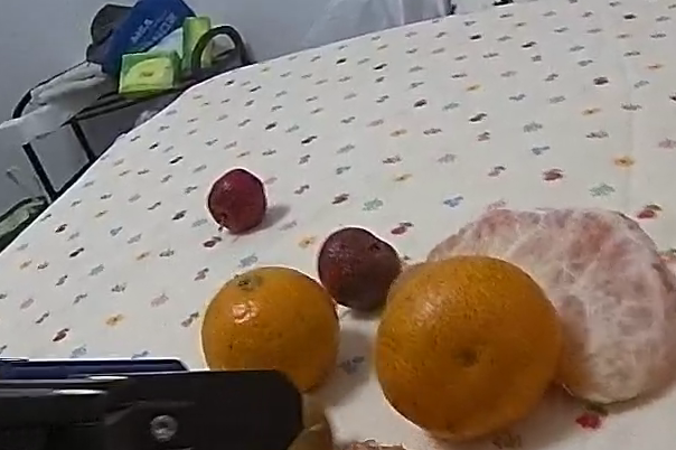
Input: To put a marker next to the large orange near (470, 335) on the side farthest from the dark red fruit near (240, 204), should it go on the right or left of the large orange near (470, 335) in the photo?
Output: right
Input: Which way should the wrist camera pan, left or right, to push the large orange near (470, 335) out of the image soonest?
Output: left
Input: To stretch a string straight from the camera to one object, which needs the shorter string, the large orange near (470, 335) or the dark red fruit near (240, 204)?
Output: the large orange
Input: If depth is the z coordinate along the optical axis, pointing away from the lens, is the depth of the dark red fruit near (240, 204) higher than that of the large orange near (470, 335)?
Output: yes
